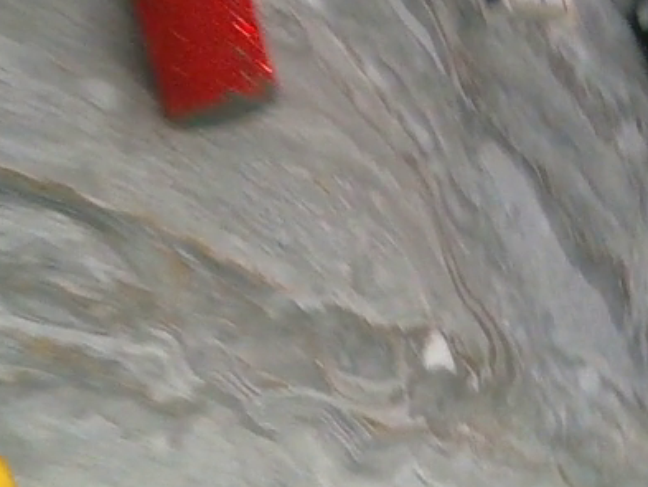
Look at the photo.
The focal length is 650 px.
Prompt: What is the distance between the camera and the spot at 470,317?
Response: 31.6cm

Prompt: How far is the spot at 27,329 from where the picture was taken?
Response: 18.4cm

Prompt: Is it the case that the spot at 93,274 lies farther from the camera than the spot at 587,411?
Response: no

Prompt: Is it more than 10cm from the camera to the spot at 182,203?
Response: yes

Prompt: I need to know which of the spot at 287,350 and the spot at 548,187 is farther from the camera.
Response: the spot at 548,187

